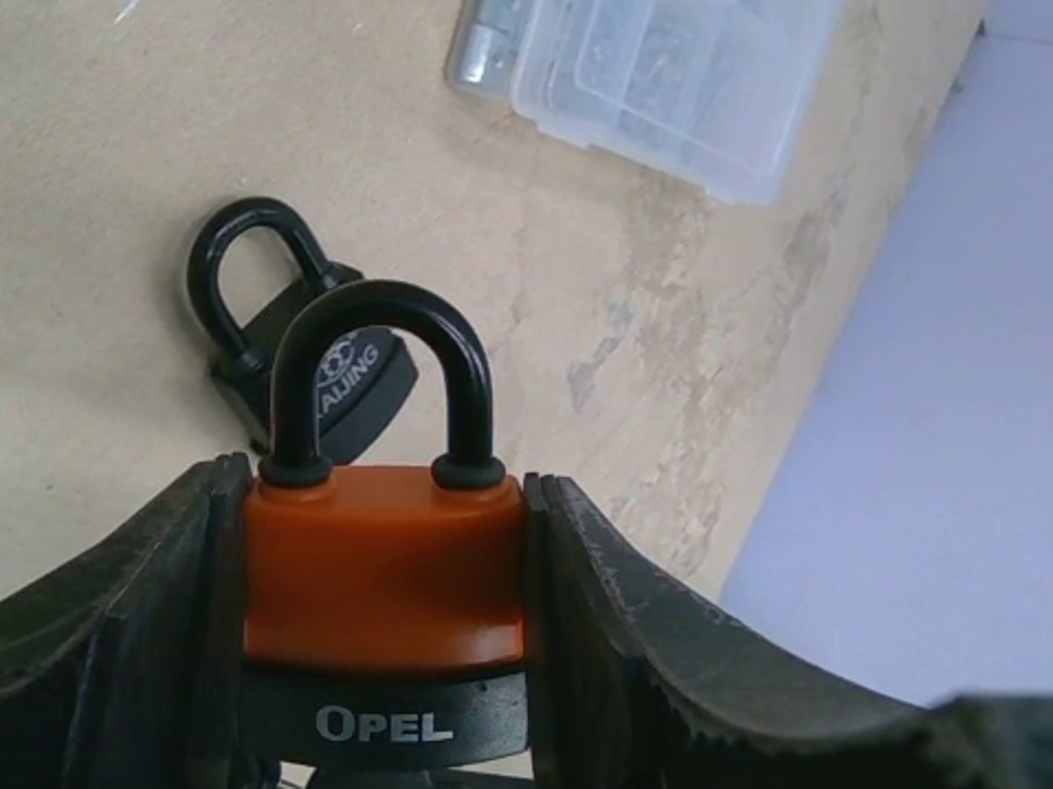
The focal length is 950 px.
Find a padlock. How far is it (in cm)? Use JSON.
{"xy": [383, 543], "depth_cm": 13.4}
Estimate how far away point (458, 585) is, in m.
0.135
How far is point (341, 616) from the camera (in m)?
0.136
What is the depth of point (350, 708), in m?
0.138
